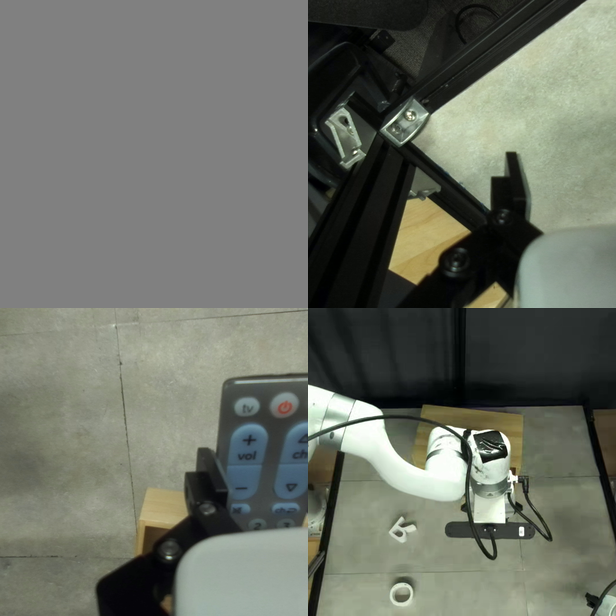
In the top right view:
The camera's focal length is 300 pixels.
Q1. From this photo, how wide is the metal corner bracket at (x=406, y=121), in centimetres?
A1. Roughly 2.2 centimetres.

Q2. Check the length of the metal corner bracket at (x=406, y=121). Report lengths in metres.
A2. 0.035 metres.

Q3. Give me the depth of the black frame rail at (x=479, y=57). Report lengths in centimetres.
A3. Estimated at 20.7 centimetres.

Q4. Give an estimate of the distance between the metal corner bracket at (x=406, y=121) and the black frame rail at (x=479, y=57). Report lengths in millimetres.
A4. My estimate is 71 millimetres.

